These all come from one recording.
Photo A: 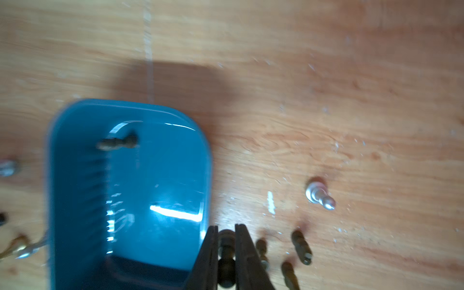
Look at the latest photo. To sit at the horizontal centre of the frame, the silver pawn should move left.
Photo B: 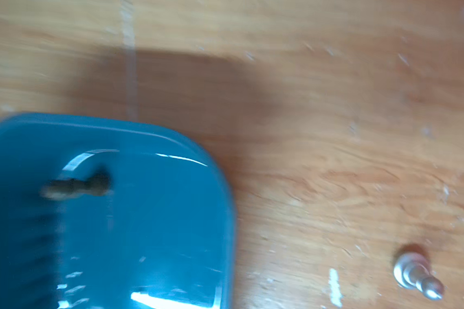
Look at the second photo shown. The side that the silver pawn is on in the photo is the right.
